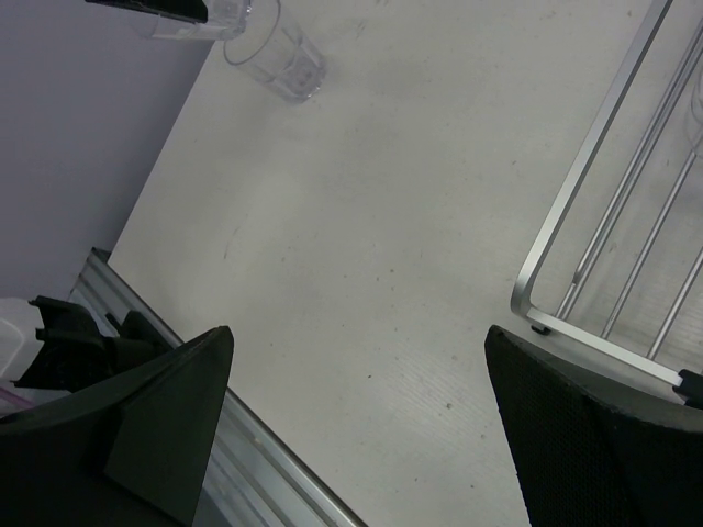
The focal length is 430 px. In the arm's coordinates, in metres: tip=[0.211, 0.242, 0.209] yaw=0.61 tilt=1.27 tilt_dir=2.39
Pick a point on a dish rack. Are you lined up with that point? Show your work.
Dish rack: at (687, 383)
Going straight down, the gripper lands at: (514, 371)
Offset right in the picture: about 0.096 m
Offset up in the picture: about -0.017 m
Picture right, in the arm's axes = (cos(yaw), sin(yaw)) = (cos(0.61), sin(0.61)) = (0.820, 0.573)
Picture up, in the arm's axes = (-sin(yaw), cos(yaw)) = (-0.573, 0.820)
Move = offset right * picture right + offset up * picture up = 0.096 * (0.820, 0.573) + (-0.017) * (-0.573, 0.820) = (0.088, 0.041) m
Target = tip + move = (0.211, 0.242) + (0.088, 0.041) = (0.299, 0.283) m
Distance to move = sqrt(0.088^2 + 0.041^2) = 0.097 m
Lined up (within 0.02 m)? 0.097 >= 0.02, so no
